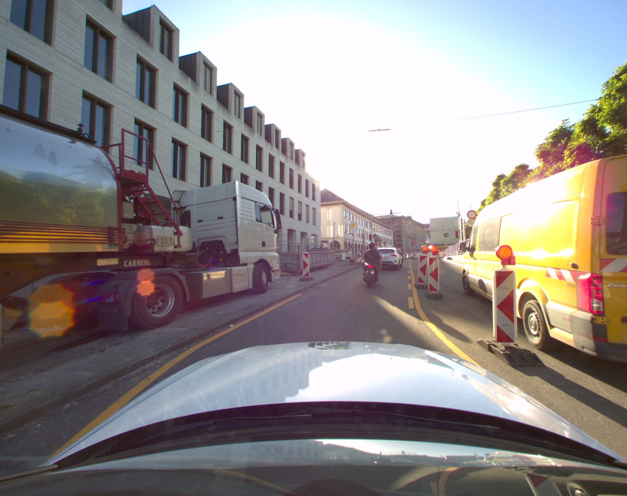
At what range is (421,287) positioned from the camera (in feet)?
30.9

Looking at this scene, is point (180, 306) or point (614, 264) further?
point (180, 306)

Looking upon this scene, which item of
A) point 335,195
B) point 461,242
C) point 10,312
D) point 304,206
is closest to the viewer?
point 10,312

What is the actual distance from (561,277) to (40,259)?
23.8 feet

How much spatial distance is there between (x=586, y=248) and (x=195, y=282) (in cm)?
678

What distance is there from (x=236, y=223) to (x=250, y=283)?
1807mm

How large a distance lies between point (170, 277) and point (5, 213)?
2.35 meters

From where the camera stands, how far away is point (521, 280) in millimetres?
3748

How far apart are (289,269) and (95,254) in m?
10.5

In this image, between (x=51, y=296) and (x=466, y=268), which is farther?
(x=466, y=268)

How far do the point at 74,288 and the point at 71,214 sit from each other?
1642 mm

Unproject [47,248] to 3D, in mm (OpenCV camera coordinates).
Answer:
(-3567, -1, 3708)

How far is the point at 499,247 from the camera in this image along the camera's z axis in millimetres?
5113

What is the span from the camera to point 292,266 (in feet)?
49.0

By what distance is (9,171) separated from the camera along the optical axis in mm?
3367

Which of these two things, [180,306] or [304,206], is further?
[304,206]

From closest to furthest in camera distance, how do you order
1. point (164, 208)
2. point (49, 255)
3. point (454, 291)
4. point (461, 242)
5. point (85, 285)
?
point (49, 255) < point (85, 285) < point (164, 208) < point (461, 242) < point (454, 291)

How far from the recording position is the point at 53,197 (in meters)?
3.72

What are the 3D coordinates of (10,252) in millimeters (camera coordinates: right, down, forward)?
(-3695, 45, 3395)

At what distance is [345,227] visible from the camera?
177 ft

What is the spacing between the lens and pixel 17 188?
3.38 meters

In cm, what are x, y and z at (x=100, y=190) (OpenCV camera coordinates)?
(-342, -92, 438)

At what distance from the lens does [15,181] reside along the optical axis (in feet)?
11.2
